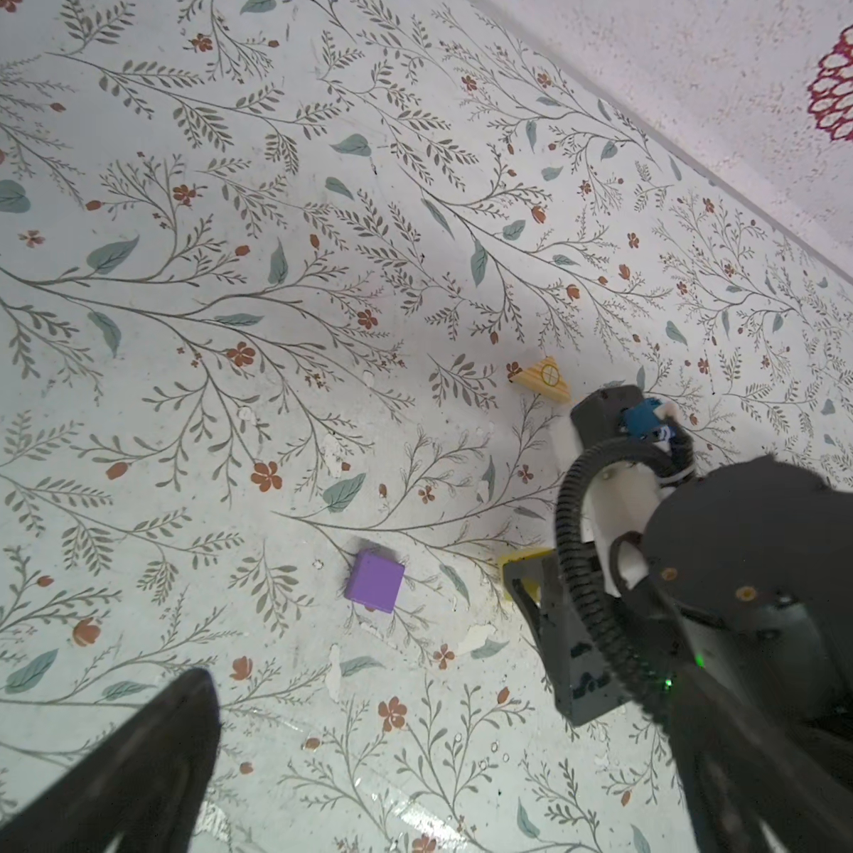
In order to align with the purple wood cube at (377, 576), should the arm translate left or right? left
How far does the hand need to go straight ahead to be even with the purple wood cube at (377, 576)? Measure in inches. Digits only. 7
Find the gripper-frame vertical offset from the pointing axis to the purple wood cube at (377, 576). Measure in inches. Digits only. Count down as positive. 5
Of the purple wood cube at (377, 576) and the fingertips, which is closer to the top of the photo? the purple wood cube at (377, 576)
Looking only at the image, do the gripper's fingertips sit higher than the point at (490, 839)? yes
